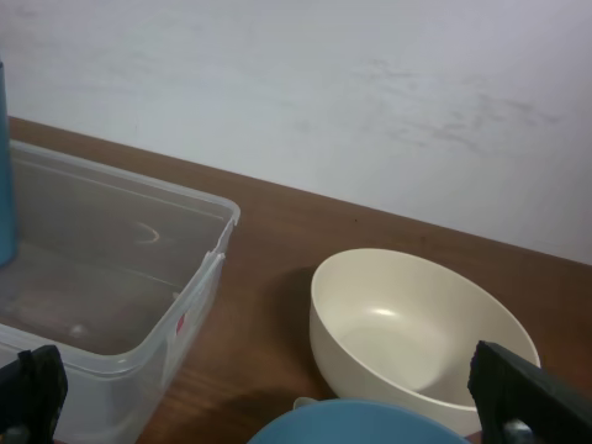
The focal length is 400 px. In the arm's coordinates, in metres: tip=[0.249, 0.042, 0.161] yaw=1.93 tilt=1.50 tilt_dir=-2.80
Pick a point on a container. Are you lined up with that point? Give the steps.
Container: pixel (104, 289)
Going straight down, the gripper lands: below the image
Error right in the image ≈ -0.112 m
Error up in the image ≈ 0.219 m
Image right, in the arm's axes = (cos(yaw), sin(yaw)) = (cos(1.93), sin(1.93)) = (-0.352, 0.936)
Image up, in the arm's axes = (-sin(yaw), cos(yaw)) = (-0.936, -0.352)
Move = error right * image right + error up * image up = -0.112 * (-0.352, 0.936) + 0.219 * (-0.936, -0.352) = (-0.166, -0.182) m
Goal = tip + move = (0.249, 0.042) + (-0.166, -0.182) = (0.083, -0.140) m
Length of the move = sqrt((-0.166)^2 + (-0.182)^2) = 0.246 m
Lined up (within 0.02 m)? 0.246 >= 0.02, so no
